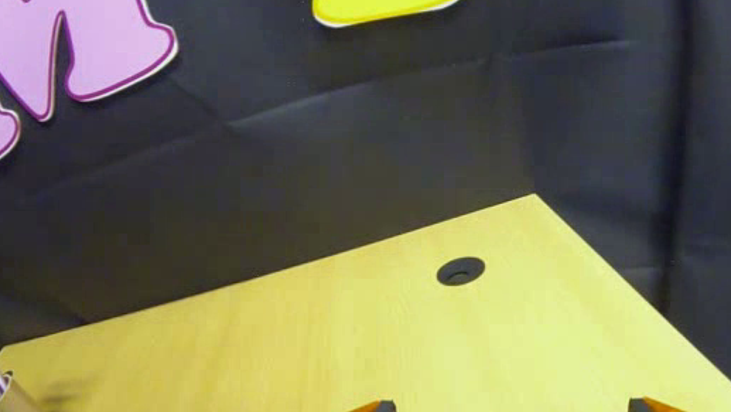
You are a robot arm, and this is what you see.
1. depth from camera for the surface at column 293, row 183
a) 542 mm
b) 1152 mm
a
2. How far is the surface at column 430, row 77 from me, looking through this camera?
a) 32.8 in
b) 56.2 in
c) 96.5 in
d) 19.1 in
d
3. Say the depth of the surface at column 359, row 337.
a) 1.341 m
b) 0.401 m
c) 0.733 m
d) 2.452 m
b
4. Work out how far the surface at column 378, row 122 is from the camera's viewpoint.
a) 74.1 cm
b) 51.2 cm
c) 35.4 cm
b
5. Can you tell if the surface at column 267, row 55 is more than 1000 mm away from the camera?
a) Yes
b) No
b
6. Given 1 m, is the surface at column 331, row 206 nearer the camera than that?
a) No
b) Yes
b
